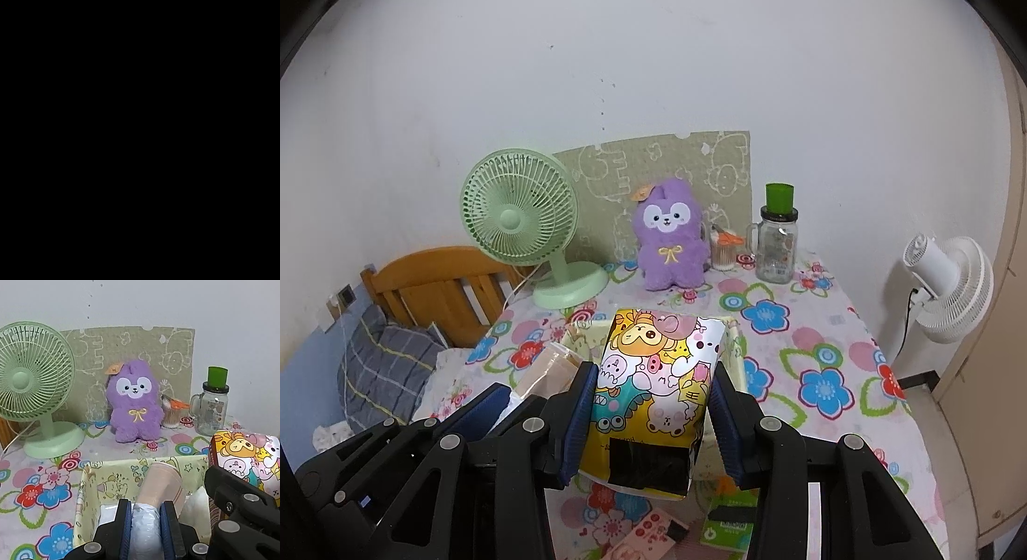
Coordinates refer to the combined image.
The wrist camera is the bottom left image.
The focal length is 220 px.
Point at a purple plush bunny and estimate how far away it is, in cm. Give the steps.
Position in the image: (134, 403)
Edge pixels: (110, 405), (158, 398)
Apparent span = sqrt((158 - 110)^2 + (405 - 398)^2) = 49 px
Actual span ≈ 12.6 cm
Depth = focal length * actual span / apparent span = 220 * 12.6 / 49 = 56.6 cm
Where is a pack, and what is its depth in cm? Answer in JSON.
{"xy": [248, 460], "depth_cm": 12.3}
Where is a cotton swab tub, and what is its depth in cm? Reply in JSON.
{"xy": [172, 414], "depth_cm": 60.7}
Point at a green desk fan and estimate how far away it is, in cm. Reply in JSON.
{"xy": [24, 385], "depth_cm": 36.0}
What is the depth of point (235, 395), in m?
0.695
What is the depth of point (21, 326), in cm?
31.3
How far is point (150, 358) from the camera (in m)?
0.596
